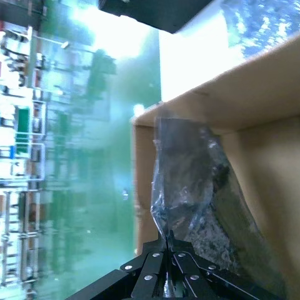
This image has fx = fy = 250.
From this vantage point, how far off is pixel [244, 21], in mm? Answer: 317 mm.
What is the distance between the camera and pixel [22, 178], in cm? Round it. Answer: 592 cm.
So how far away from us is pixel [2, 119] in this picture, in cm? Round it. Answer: 571 cm.
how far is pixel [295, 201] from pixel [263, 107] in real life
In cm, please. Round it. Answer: 12 cm.
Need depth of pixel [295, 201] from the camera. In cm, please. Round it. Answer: 27 cm.
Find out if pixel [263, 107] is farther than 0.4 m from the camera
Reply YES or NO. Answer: NO.
